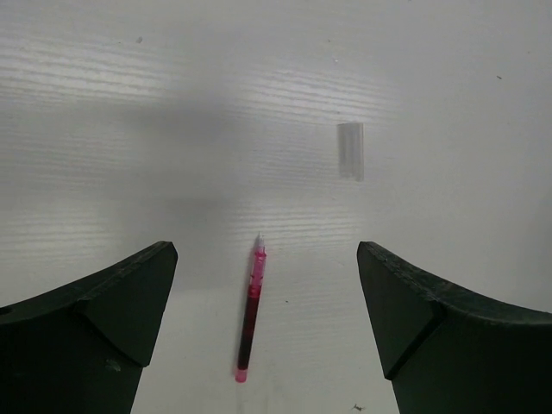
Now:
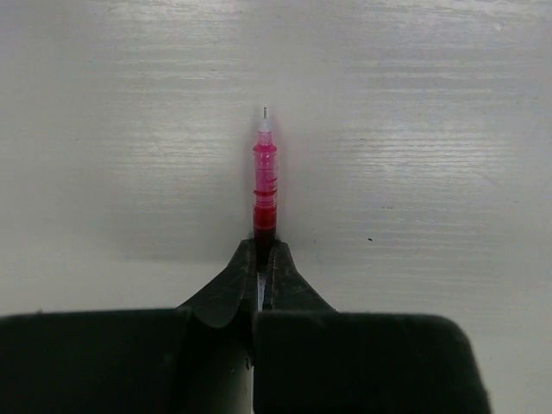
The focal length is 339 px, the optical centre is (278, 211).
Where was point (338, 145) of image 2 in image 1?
[269, 252]
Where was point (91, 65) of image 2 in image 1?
[139, 219]
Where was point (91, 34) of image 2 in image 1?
[143, 204]
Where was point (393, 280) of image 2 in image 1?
[302, 324]
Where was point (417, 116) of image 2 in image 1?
[305, 236]
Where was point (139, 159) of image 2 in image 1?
hidden
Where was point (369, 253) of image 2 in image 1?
[287, 309]
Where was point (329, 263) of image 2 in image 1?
[265, 319]
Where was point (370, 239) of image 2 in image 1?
[287, 301]
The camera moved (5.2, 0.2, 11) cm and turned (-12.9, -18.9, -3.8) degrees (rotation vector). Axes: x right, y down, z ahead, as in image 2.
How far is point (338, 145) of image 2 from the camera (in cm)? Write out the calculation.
Match in image 1: (269, 252)
Lens distortion: small
Without the rotation = (269, 252) rotated by (12.9, 18.9, 3.8) degrees = (384, 178)
Parallax in x = 384 - 338 = 46 px
Pixels from centre = 384 - 278 = 106 px
Depth = (focal length * move right - pixels from centre * move ahead) / parallax = (339 * 5.2 - 106 * 11) / 46 = (1762.8 - 1166) / 46 = 596.8 / 46 = 13.0 cm
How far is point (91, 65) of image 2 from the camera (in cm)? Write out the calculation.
Match in image 1: (139, 219)
Lens distortion: small
Without the rotation = (139, 219) rotated by (12.9, 18.9, 3.8) degrees = (259, 138)
Parallax in x = 259 - 91 = 168 px
Pixels from centre = 259 - 278 = -19 px
Depth = (focal length * move right - pixels from centre * move ahead) / parallax = (339 * 5.2 - (-19) * 11) / 168 = (1762.8 - (-209)) / 168 = 1971.8 / 168 = 11.7 cm
